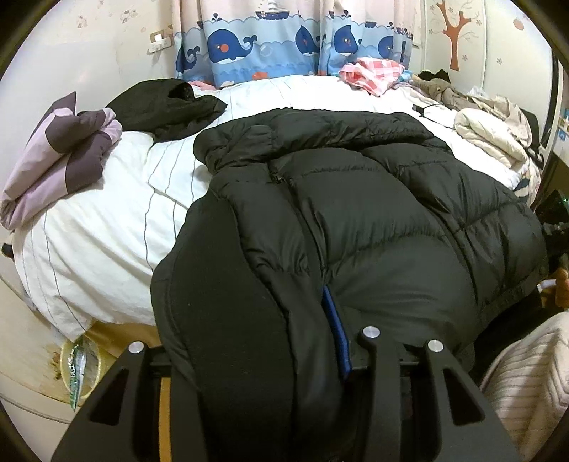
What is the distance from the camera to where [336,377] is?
7.5cm

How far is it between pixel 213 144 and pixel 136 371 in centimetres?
35.2

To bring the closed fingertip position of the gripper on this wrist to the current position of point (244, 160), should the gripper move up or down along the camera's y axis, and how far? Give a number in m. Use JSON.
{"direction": "up", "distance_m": 0.137}

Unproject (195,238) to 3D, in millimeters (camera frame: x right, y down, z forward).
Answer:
(-58, 0, 134)

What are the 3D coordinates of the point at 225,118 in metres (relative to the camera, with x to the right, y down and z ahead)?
(-0.229, -0.463, 0.736)

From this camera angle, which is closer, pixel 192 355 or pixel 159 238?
pixel 192 355

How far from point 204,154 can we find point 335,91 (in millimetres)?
848

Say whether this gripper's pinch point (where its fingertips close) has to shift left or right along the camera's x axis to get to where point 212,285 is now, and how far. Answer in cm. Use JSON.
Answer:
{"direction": "left", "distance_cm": 3.5}

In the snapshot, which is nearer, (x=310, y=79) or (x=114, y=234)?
(x=114, y=234)

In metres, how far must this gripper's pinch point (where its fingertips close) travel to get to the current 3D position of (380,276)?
0.072

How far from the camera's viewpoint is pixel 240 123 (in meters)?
0.351

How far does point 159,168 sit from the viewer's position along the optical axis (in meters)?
0.481

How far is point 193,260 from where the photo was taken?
0.117 meters

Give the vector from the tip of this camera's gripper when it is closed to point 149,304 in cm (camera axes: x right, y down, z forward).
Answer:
(-21.8, 7.2, 16.4)

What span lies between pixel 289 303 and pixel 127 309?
1.078ft

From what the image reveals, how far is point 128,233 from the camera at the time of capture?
297mm

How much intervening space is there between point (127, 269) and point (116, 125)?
0.422 m

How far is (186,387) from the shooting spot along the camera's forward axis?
0.194 ft

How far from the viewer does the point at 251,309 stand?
97mm

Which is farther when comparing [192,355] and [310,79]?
[310,79]

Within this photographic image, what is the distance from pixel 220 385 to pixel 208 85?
4.571 ft

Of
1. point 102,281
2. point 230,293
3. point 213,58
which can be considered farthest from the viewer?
point 213,58

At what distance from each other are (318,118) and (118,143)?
0.514 metres

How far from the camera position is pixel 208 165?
336 mm

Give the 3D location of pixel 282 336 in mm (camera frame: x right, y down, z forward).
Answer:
(-1, 43, 90)

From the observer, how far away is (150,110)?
525mm

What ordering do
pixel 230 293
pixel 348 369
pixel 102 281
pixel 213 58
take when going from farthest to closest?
1. pixel 213 58
2. pixel 102 281
3. pixel 230 293
4. pixel 348 369
